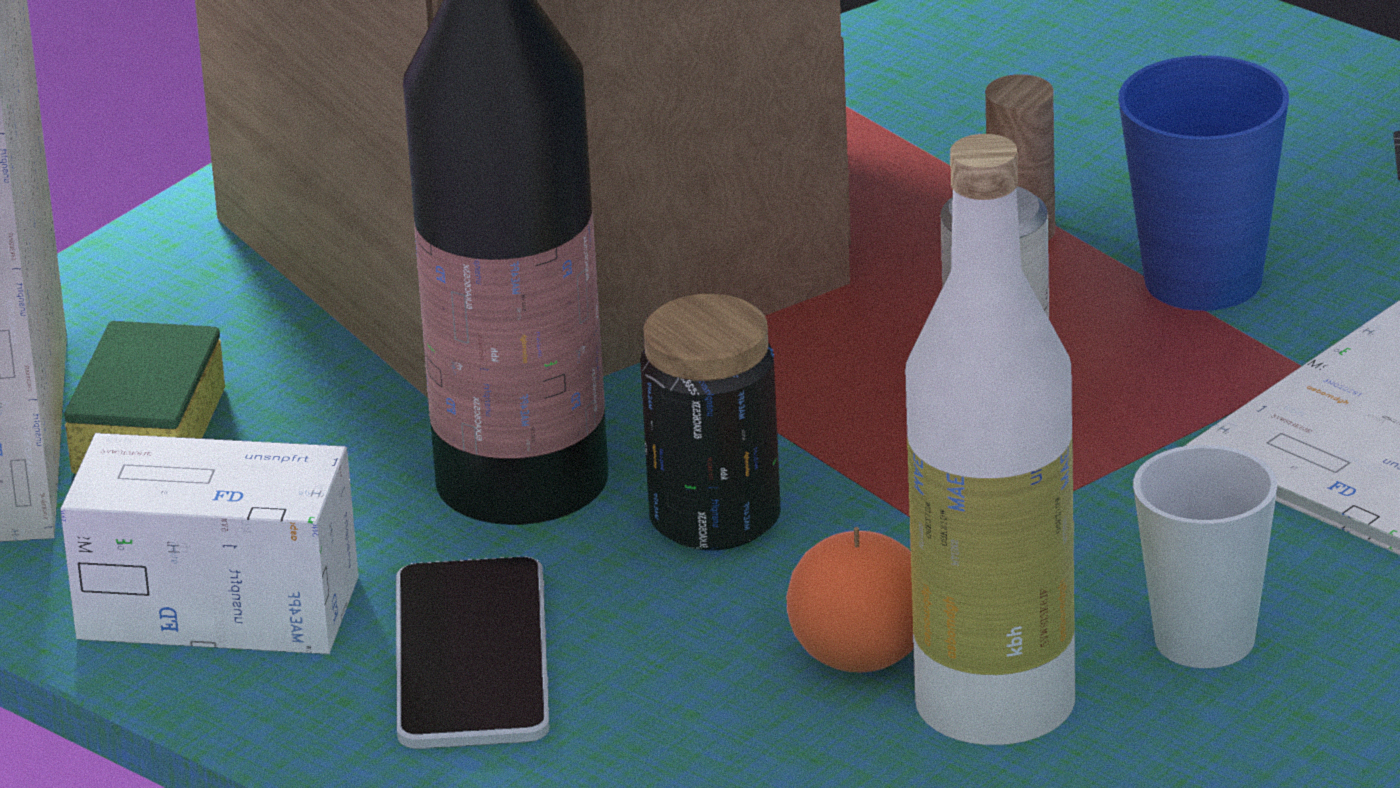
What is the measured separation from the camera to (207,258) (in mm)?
3196

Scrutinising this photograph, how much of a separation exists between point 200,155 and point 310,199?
79.37 inches

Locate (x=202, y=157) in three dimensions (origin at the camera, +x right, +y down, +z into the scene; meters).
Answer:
(-0.429, -0.204, 5.110)

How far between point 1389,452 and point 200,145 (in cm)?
231.1

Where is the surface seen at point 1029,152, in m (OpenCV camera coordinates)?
(0.175, -0.128, 3.136)

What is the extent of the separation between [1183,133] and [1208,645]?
1.298ft

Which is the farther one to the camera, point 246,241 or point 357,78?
point 246,241

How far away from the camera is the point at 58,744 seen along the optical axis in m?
4.382

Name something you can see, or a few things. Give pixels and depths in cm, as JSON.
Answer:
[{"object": "cup", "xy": [1203, 175], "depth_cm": 304.9}]

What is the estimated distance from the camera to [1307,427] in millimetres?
2989

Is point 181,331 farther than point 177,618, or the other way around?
point 181,331

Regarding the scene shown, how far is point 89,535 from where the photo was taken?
2858 millimetres

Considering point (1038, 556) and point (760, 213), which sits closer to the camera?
point (1038, 556)

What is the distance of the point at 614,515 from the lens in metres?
2.966

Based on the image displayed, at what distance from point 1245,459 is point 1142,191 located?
29.0 centimetres

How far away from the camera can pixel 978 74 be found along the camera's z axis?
10.924 ft

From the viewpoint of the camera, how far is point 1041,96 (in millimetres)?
3130

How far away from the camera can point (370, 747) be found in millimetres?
2807
